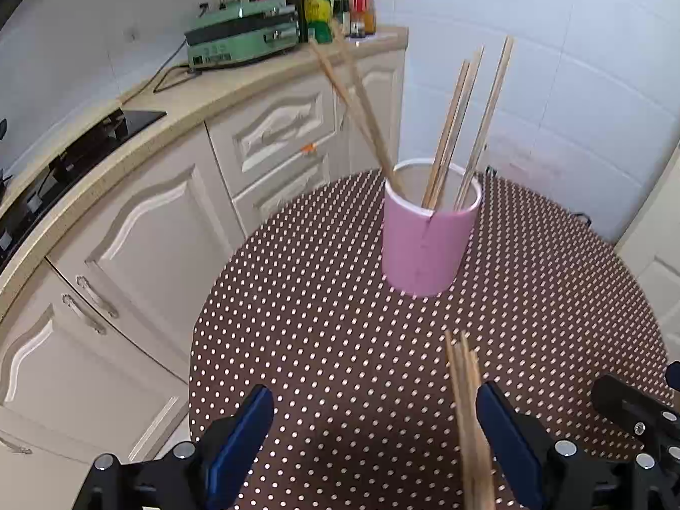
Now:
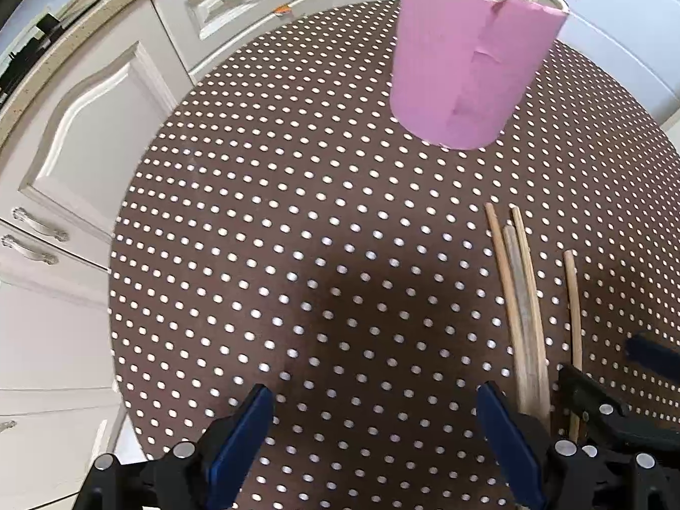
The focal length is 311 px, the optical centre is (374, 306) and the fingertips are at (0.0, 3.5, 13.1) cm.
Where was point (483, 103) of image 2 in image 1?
[432, 268]
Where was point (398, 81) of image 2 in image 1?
[384, 254]
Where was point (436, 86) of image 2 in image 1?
[404, 261]
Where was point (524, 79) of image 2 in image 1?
[454, 253]
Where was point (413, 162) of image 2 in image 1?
[394, 307]
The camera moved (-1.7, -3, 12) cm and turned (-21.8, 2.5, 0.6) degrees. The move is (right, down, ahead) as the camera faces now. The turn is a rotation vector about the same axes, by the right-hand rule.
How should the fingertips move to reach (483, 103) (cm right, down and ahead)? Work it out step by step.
Same point in image 1: (432, 268)
Lens distortion: too large to triangulate
Depth ≈ 13.2 cm
Right of the camera ≈ 5.8 cm
Down from the camera ≈ -10.8 cm
Offset = (right, down, depth) - fingertips = (5.8, -10.8, 13.2) - (0.0, 3.5, 13.1) = (5.8, -14.3, 0.1) cm
If I closed now, would that point be between the fingertips? no
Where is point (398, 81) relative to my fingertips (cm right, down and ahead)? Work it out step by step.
Same point in image 1: (384, 254)
Lens distortion: too large to triangulate
Depth ≈ 14.8 cm
Right of the camera ≈ 1.4 cm
Down from the camera ≈ -13.3 cm
Offset = (right, down, depth) - fingertips = (1.4, -13.3, 14.8) - (0.0, 3.5, 13.1) = (1.4, -16.8, 1.7) cm
If I closed now, would that point be between the fingertips? no
